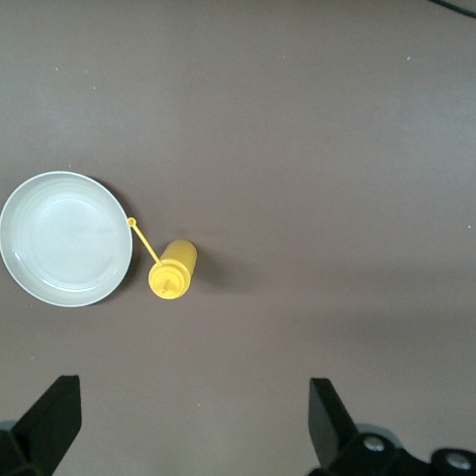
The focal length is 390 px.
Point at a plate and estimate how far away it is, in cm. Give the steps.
Location: (65, 232)
Edge pixels: (65, 172), (65, 306)
Size in pixels = 306 − 172 = 134 px
Actual size ≈ 20.0 cm
Depth = focal length × actual size / size in pixels = 390 × 20.0 / 134 = 58.2 cm
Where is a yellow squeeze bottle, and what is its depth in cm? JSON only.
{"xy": [171, 273], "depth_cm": 43.5}
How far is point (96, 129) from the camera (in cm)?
55.8
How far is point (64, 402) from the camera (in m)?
0.136
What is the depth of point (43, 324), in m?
0.616
